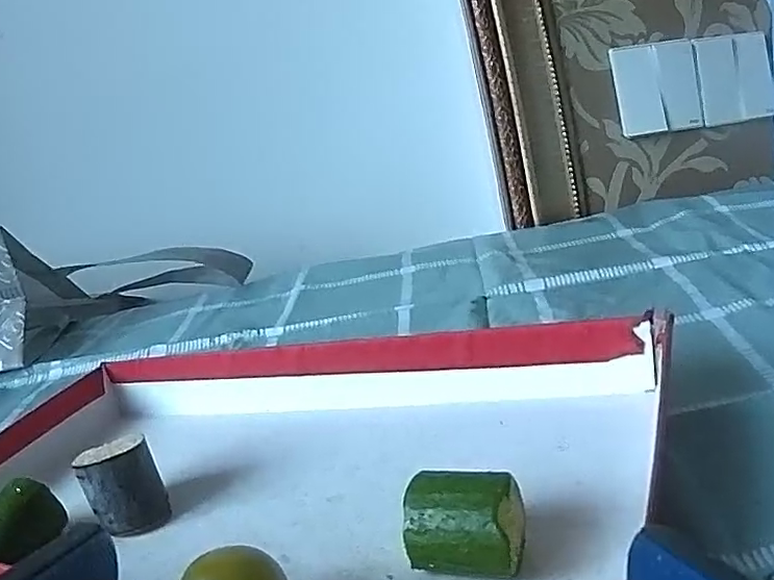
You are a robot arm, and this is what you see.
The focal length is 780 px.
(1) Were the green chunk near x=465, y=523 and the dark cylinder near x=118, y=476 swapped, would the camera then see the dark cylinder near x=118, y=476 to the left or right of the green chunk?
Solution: Right
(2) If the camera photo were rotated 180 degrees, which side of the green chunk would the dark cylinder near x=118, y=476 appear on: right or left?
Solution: Right
